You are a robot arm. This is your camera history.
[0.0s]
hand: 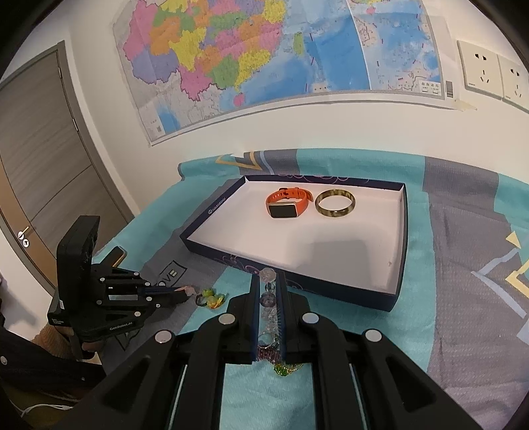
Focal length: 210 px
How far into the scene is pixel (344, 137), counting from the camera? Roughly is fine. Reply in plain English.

Pixel (344, 137) sits about 345 millimeters away.

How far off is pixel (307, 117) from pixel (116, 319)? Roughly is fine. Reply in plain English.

Best guess: 436 millimeters.

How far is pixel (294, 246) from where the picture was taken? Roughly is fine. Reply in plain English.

I'd estimate 256 millimeters.

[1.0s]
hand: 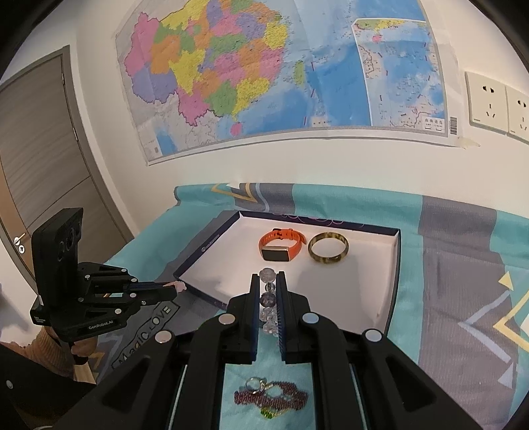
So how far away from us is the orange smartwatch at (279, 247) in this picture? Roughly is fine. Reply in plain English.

About 291 millimeters from the camera.

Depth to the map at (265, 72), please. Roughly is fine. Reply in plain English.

Its depth is about 313 millimeters.

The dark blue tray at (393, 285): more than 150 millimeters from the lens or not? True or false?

True

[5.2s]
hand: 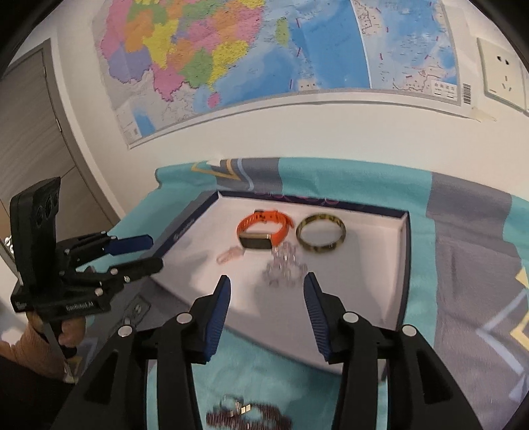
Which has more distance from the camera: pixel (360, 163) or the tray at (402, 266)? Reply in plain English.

Pixel (360, 163) is further.

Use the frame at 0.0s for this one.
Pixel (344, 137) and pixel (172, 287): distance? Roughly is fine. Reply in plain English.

Approximately 377 millimeters.

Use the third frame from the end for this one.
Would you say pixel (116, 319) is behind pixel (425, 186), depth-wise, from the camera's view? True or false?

False

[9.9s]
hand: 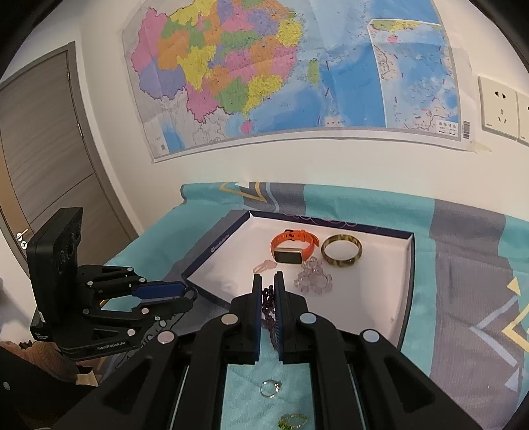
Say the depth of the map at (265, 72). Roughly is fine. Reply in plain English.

Close to 318 millimeters.

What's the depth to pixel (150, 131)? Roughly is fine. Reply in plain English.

I'd estimate 622 millimeters.

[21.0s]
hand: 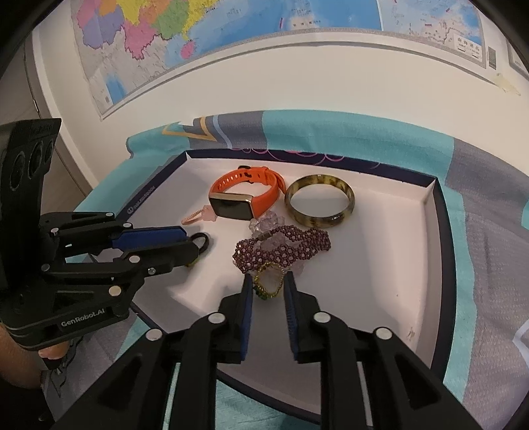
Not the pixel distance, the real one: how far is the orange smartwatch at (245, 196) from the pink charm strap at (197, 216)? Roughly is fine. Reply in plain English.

About 63 millimeters apart.

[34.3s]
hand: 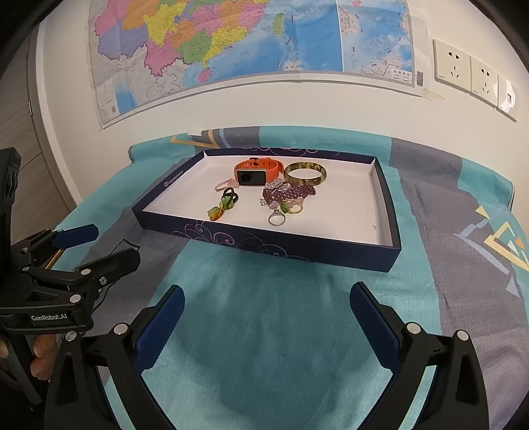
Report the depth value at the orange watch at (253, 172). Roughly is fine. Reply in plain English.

About 269 millimeters.

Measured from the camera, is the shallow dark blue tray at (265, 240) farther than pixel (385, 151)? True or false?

False

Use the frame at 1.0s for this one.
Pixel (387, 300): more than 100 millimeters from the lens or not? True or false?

True

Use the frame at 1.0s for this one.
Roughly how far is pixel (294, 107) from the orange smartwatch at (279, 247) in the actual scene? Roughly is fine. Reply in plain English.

approx 247 millimeters

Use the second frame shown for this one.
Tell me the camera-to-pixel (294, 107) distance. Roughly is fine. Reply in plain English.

330 millimeters, roughly.

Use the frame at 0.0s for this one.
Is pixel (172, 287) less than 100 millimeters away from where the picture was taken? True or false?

False

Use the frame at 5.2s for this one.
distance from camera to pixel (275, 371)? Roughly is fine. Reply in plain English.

I'd estimate 136 millimeters.

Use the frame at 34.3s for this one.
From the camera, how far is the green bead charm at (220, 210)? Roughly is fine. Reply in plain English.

The depth is 233 millimeters.

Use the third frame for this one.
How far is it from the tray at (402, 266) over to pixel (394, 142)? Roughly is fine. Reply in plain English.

Estimated: 178 millimeters.

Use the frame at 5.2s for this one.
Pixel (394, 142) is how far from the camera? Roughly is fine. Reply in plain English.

It's 238 millimeters away.

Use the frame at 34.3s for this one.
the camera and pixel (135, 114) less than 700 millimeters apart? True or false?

True

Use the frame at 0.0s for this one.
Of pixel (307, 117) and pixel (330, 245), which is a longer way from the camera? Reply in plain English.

It would be pixel (307, 117).

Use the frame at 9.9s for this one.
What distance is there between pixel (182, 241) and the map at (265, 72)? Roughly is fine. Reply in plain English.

roughly 388 millimeters

